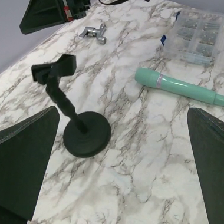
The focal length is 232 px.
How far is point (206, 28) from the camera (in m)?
0.711
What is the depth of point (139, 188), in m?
0.449
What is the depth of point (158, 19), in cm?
77.2
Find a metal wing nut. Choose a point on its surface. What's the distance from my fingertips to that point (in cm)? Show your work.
Where the fingertips would meet: pixel (124, 114), depth ~ 14.9 cm
Metal wing nut: pixel (94, 32), depth ~ 73.5 cm
Forward = object depth - fingertip depth = 73.5 - 14.9 = 58.6 cm
Right of the fingertips ~ -12.0 cm
Down from the fingertips ~ -18.8 cm
Straight-line distance = sqrt(forward**2 + right**2 + down**2) = sqrt(58.6**2 + (-12.0)**2 + (-18.8)**2) = 62.7 cm
